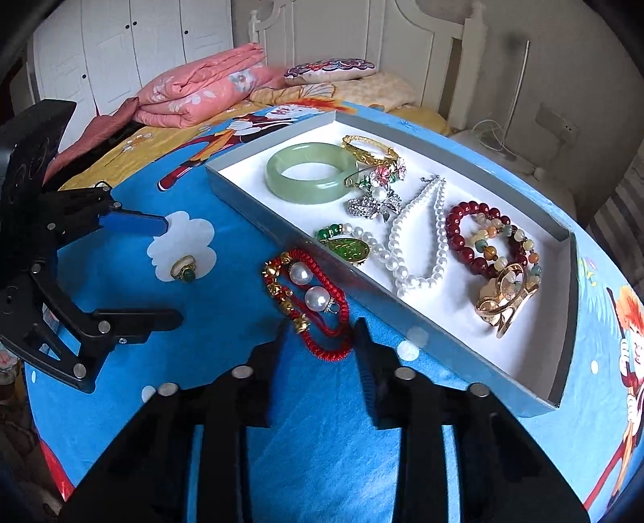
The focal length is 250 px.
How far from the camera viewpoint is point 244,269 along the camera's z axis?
15.6cm

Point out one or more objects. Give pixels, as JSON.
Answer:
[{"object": "tray", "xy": [443, 322]}, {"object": "red cord bracelet", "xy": [308, 300]}]

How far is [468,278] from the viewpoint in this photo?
0.482ft

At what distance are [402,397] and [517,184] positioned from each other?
0.314 metres

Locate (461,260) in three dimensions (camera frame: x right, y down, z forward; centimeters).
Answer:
(9.7, -0.4, 15.6)

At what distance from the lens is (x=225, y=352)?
0.401 ft

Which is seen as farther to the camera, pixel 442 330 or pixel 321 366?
pixel 321 366

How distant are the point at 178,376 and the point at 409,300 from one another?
0.141 meters

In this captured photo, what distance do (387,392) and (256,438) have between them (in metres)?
0.072

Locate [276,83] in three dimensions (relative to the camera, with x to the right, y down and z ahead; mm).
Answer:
(-222, -851, 908)

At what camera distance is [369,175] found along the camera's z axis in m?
0.189

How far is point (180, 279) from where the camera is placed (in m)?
0.150

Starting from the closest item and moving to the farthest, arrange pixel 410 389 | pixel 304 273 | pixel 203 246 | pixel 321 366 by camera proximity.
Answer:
pixel 410 389 → pixel 321 366 → pixel 304 273 → pixel 203 246

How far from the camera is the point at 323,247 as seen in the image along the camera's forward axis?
0.417 feet

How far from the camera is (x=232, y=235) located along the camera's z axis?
0.174m

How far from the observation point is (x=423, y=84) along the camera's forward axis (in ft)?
2.488

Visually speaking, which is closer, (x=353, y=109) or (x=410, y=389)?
(x=410, y=389)

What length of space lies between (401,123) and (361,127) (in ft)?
0.379
